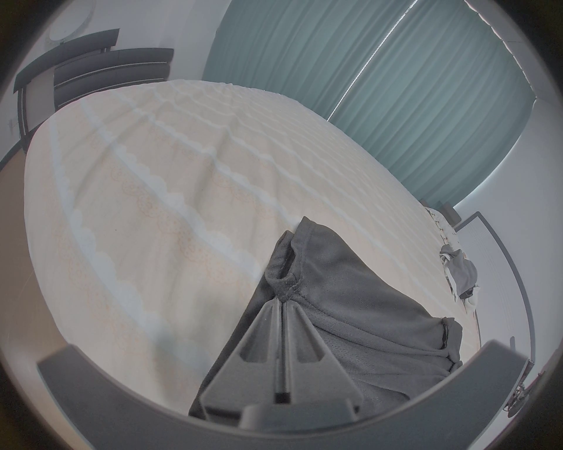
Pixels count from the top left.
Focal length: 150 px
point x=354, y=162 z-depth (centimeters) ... 48.9
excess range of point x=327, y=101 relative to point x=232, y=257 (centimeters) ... 103.7
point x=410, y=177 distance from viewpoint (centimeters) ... 124.7
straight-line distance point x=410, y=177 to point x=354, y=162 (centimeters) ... 134.9
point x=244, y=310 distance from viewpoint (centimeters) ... 9.6
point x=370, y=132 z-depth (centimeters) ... 117.6
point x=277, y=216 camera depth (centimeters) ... 16.3
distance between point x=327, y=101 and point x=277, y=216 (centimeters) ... 158.0
